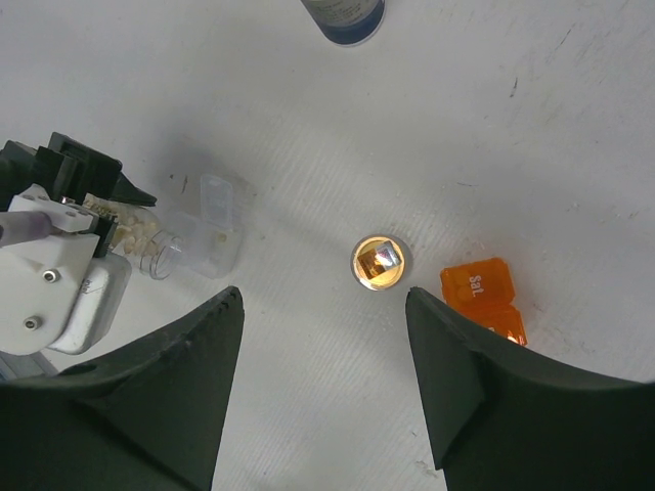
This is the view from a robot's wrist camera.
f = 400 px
Input: What distance is the vial at (346, 20) from the robot's fingertips? A rough figure will do. Write numbers in words.
Output: two hundred one millimetres
Input: How close are the fingertips to the small orange two-cell box at (478, 288), distance-wise? A rough figure will do. Write numbers in words.
Output: one hundred thirty-one millimetres
